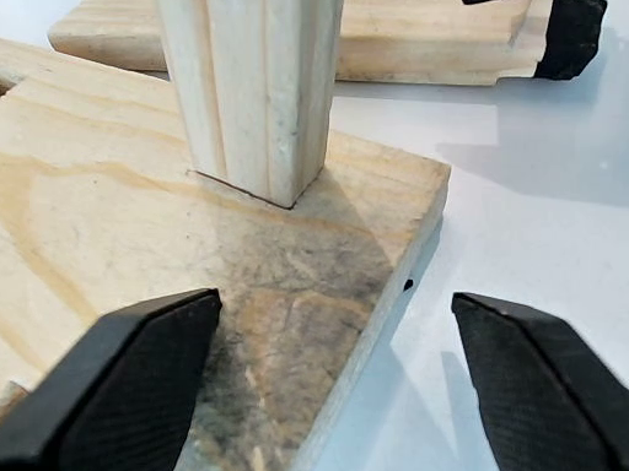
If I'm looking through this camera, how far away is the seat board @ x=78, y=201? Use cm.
13.5

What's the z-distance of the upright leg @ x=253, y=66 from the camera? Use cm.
9.7

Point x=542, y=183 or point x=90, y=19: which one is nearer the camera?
point x=542, y=183

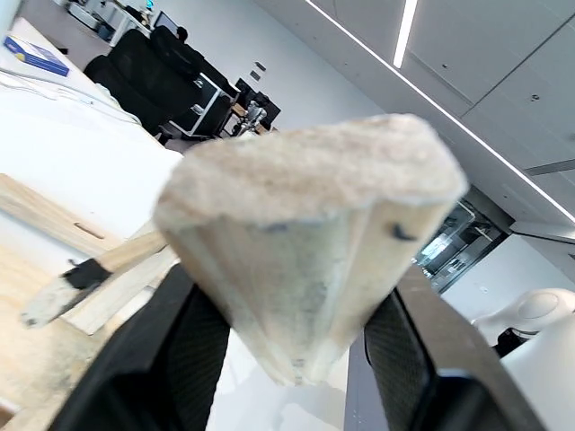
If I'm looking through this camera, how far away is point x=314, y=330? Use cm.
7.3

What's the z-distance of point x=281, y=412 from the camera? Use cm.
32.6

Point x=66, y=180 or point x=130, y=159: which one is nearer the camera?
point x=66, y=180

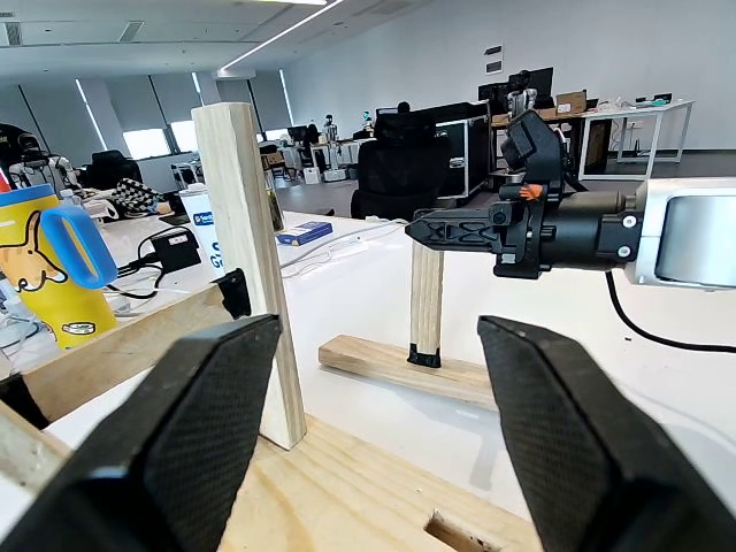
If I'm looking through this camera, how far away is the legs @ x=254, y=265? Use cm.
20.3

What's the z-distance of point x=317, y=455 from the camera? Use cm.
22.7

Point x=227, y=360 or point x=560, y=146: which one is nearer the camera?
point x=227, y=360

